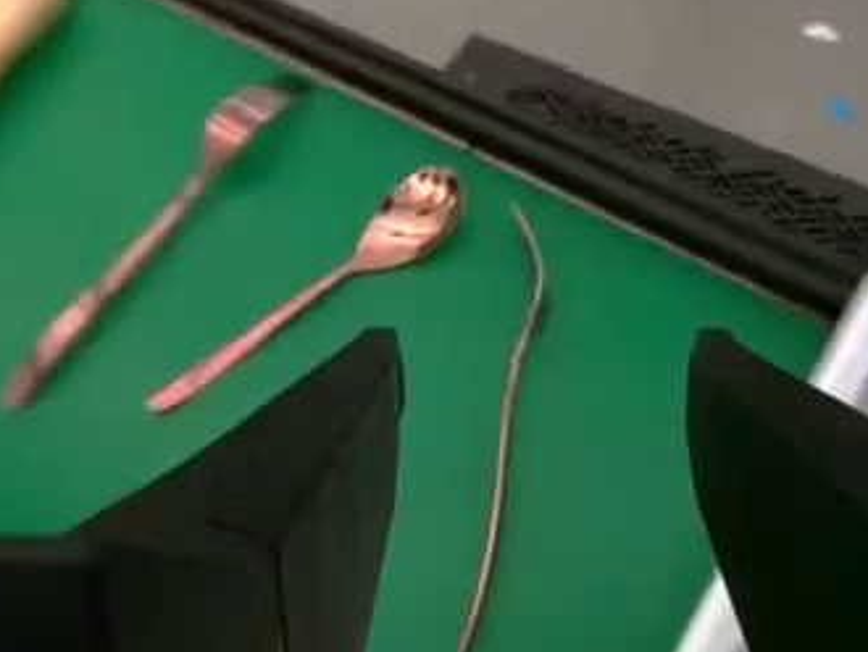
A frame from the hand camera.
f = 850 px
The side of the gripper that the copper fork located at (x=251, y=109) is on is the left.
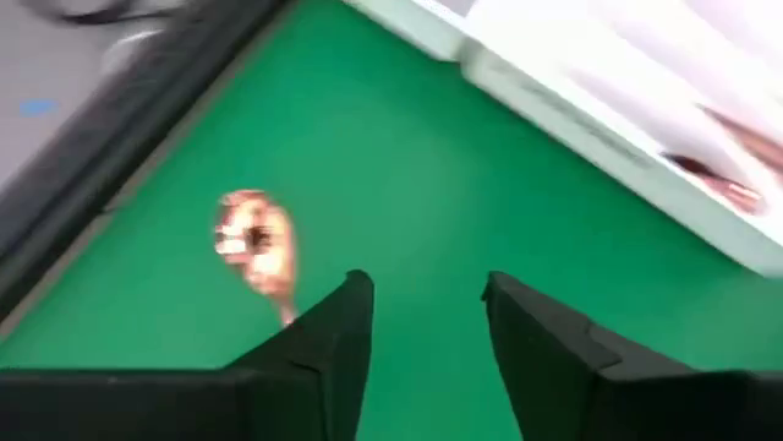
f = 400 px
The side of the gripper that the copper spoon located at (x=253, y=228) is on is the left.
